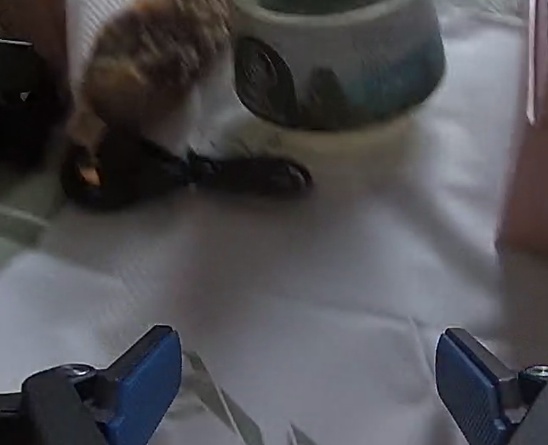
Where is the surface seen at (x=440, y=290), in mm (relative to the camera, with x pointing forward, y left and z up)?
(186, -50, -21)

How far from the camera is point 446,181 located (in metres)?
0.216

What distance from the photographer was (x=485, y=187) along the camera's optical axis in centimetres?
21.1

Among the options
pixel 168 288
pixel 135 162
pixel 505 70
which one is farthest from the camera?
pixel 505 70

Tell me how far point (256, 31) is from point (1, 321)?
12.8 cm

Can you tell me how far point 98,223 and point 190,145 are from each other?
47 millimetres

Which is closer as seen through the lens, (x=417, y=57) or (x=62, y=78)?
(x=417, y=57)

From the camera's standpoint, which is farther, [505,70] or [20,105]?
[505,70]

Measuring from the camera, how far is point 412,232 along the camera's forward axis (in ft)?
0.665

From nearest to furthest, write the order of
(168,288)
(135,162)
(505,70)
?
(168,288) → (135,162) → (505,70)

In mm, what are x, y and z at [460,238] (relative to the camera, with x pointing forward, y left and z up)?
(197, -60, -5)

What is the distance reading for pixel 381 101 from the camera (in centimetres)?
21.6

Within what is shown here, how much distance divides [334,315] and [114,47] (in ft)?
0.409

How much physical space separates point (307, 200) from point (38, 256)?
0.094m

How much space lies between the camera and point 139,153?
22.3 centimetres

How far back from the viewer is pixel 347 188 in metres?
0.220

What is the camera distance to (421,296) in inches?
7.30

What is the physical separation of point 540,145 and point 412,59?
6.8cm

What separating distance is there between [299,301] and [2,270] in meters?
0.099

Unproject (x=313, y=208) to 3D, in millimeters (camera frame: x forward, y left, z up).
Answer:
(215, -13, 5)

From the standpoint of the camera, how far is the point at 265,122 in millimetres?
255

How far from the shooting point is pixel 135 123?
8.80 inches
